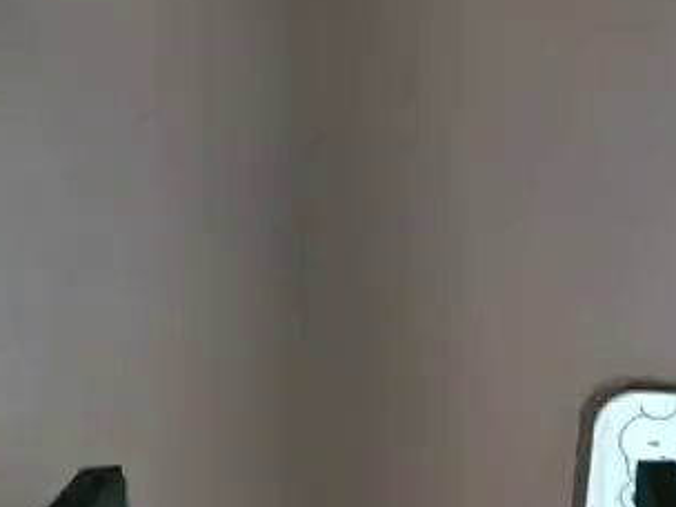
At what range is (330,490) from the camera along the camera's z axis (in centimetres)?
67.2

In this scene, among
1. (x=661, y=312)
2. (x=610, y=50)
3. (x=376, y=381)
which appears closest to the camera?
(x=610, y=50)

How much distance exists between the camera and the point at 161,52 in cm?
61.0

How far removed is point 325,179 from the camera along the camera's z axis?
0.614 m

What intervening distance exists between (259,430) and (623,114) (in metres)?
0.353

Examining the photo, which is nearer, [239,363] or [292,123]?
[292,123]

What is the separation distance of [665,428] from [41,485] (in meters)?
0.473

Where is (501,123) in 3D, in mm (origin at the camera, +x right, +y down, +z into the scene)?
(114, -90, 587)

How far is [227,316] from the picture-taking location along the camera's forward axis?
2.133ft

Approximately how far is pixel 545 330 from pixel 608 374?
0.186ft

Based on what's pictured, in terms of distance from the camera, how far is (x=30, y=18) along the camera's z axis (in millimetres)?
618

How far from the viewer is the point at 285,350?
0.650 m

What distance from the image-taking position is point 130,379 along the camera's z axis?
67.3cm

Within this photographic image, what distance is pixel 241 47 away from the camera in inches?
23.65

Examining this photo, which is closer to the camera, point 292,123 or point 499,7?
point 499,7

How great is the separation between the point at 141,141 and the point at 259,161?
0.281ft

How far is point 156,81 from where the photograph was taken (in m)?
0.615

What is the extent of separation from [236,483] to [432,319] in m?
0.198

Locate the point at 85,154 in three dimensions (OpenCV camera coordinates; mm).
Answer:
(-179, -72, 636)

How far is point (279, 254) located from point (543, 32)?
245mm

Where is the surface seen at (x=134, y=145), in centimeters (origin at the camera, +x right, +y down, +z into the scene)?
(-14.4, -7.8, 62.9)

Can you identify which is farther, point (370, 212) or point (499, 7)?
point (370, 212)

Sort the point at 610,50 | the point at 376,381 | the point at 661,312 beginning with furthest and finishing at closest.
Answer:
the point at 376,381 > the point at 661,312 > the point at 610,50
